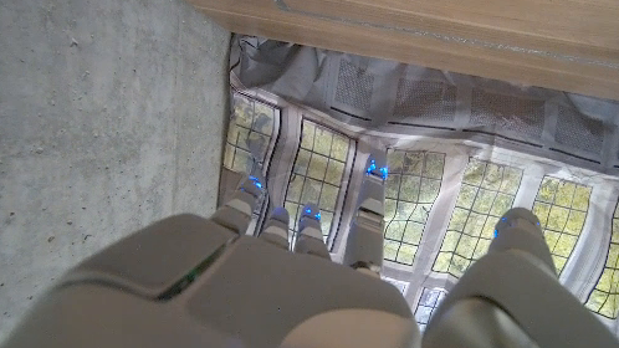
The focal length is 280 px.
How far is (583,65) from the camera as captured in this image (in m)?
0.492

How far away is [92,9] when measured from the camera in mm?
453

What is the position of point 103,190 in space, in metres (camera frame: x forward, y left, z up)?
(0.512, 0.338, -0.028)

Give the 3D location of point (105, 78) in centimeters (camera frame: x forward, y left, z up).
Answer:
(48.7, 31.4, 13.5)

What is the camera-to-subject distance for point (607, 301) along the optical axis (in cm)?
73.3

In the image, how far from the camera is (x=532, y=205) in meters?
0.708

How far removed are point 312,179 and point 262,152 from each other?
0.161m

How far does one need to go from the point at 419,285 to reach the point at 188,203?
2.356 feet

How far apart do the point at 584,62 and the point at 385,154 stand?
0.462 m

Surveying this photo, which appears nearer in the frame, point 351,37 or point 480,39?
point 480,39

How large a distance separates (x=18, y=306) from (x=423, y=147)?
0.814 m

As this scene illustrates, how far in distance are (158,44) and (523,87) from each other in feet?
2.950

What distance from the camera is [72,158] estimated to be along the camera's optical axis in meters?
0.451

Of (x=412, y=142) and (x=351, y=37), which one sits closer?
(x=351, y=37)

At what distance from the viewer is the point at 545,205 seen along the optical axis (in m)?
0.705

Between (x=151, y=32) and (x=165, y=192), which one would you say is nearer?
(x=151, y=32)

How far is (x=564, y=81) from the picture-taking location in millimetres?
611

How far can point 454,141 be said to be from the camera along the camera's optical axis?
723mm

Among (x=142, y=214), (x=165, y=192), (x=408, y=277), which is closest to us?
(x=142, y=214)

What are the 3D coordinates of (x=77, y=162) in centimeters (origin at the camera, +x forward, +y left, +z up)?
(46.1, 33.8, 1.4)

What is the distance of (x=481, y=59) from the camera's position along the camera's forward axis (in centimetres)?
58.8

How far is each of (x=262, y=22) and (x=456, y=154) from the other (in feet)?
1.885

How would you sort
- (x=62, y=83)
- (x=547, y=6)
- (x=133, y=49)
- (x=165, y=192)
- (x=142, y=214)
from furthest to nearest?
(x=165, y=192)
(x=142, y=214)
(x=133, y=49)
(x=62, y=83)
(x=547, y=6)
